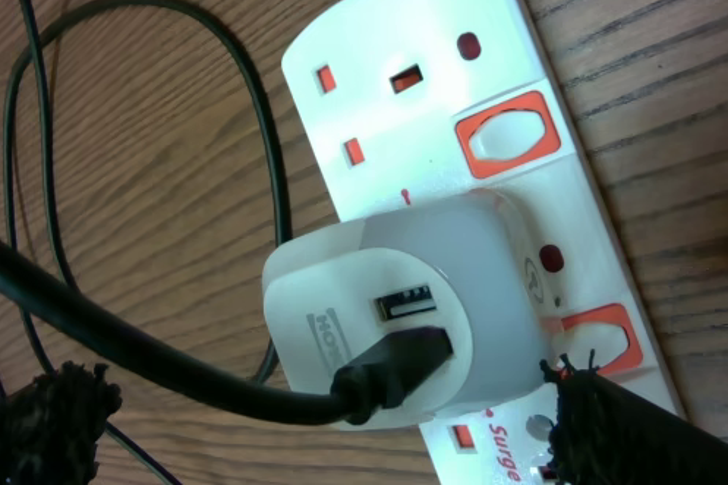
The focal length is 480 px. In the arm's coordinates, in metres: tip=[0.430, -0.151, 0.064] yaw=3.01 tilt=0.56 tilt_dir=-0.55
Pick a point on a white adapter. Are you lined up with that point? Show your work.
White adapter: at (422, 265)
Spot straight below the gripper: (361, 367)
Gap right in the image ≈ 0.013 m
Gap up in the image ≈ 0.026 m
Image right, in the arm's axes = (cos(yaw), sin(yaw)) = (cos(3.01), sin(3.01)) = (-0.991, 0.131)
Image up, in the arm's axes = (-sin(yaw), cos(yaw)) = (-0.131, -0.991)
Move = gap right × image right + gap up × image up = 0.013 × (-0.991, 0.131) + 0.026 × (-0.131, -0.991) = (-0.016, -0.024) m
New position = tip + move = (0.430, -0.151) + (-0.016, -0.024) = (0.414, -0.175) m
Length of the move = √((-0.016)² + (-0.024)²) = 0.029 m
Lined up (within 0.02 m)? 0.029 ≥ 0.02, so no
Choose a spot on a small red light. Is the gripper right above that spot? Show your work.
Small red light: at (468, 44)
Spot straight below the gripper: (361, 367)
Gap right in the image ≈ 0.010 m
Gap up in the image ≈ 0.071 m
Image right, in the arm's axes = (cos(yaw), sin(yaw)) = (cos(3.01), sin(3.01)) = (-0.991, 0.131)
Image up, in the arm's axes = (-sin(yaw), cos(yaw)) = (-0.131, -0.991)
Move = gap right × image right + gap up × image up = 0.010 × (-0.991, 0.131) + 0.071 × (-0.131, -0.991) = (-0.019, -0.069) m
New position = tip + move = (0.430, -0.151) + (-0.019, -0.069) = (0.411, -0.220) m
Length of the move = √((-0.019)² + (-0.069)²) = 0.072 m
Lined up (within 0.02 m)? 0.072 ≥ 0.02, so no
